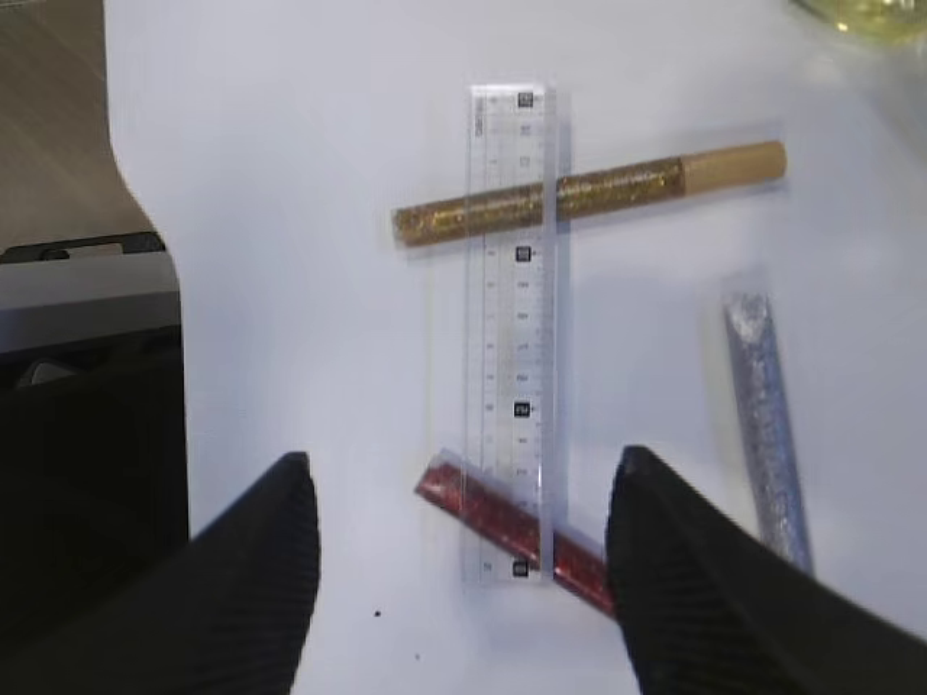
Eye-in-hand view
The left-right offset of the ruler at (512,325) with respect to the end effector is 2.0 cm right.
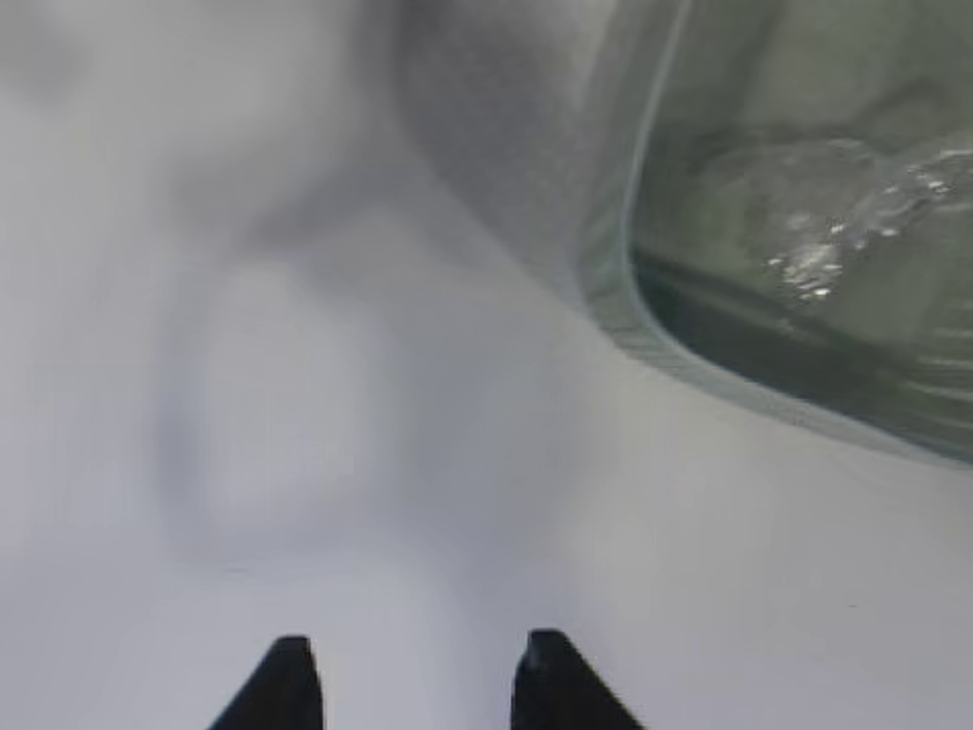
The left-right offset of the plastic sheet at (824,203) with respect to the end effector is 13.2 cm right.
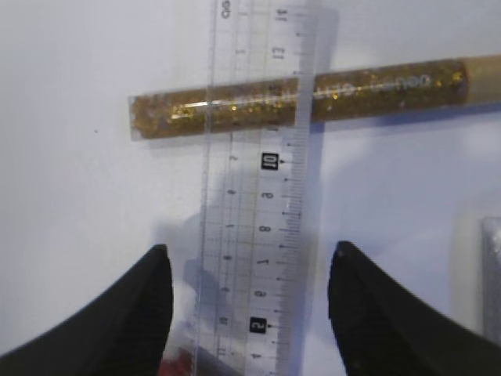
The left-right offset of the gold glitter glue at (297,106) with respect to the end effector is 1.4 cm right.
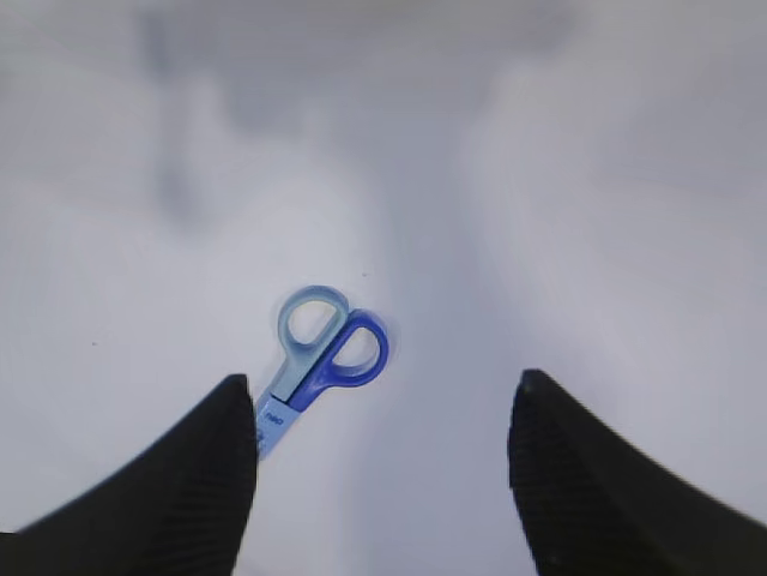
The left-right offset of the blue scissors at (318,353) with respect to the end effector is 2.6 cm left.
